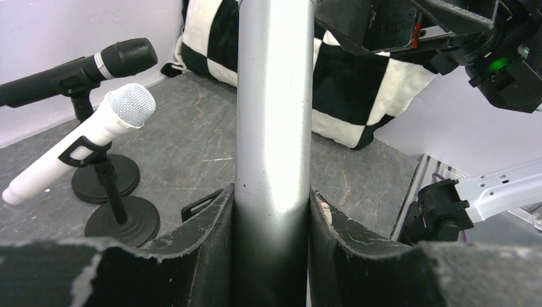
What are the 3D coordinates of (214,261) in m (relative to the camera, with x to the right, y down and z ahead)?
(-0.017, 0.031, 0.079)

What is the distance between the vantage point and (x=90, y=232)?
433 mm

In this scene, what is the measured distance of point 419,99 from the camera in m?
0.711

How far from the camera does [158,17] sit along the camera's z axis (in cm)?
70.8

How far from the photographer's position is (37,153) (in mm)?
532

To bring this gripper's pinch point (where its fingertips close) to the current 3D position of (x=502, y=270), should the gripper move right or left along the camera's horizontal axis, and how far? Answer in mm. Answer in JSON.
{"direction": "right", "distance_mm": 28}

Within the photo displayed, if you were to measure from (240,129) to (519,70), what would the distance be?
12.11 inches

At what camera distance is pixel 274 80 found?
109 mm

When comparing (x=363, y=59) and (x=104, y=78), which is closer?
(x=104, y=78)

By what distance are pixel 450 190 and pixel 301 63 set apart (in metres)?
0.473

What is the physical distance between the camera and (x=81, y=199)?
0.480 meters

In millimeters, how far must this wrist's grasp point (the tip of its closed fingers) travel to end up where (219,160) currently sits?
478

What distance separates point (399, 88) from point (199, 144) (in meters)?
0.474

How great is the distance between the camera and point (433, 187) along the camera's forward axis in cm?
49.3

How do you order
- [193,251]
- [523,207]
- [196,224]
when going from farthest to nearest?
1. [523,207]
2. [196,224]
3. [193,251]

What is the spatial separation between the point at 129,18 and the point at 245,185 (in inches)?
27.97

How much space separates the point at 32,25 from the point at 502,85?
0.731m

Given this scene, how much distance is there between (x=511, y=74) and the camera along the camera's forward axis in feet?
0.900

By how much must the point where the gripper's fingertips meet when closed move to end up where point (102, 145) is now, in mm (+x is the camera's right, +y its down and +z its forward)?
(-202, -29, 174)

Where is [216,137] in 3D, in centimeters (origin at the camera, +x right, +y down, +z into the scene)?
(-14.1, -3.9, 66.1)

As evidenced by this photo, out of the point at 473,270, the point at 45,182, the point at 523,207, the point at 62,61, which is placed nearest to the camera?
the point at 473,270

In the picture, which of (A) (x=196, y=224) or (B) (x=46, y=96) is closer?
(A) (x=196, y=224)

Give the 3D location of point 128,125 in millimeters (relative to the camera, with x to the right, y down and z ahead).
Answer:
(-162, -31, 303)

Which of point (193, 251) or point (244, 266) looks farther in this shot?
point (244, 266)

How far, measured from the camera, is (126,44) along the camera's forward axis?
35.8 centimetres

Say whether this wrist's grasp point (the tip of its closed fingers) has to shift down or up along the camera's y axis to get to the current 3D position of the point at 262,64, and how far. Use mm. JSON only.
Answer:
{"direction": "up", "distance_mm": 54}

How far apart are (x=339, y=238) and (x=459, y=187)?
0.488 meters
